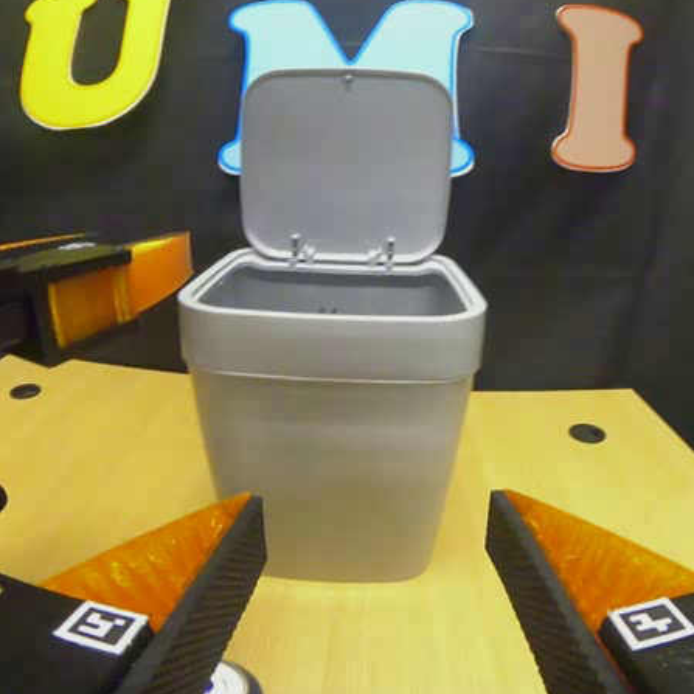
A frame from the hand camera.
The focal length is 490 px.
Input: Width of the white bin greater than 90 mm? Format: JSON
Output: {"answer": true}
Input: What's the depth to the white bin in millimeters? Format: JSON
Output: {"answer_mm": 442}
